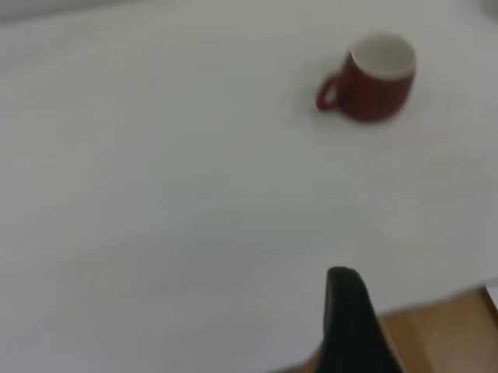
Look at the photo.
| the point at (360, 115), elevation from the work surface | 17 millimeters. |
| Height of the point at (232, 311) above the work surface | 0 millimeters. |
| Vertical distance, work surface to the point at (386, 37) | 83 millimeters. |
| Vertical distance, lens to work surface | 489 millimeters. |
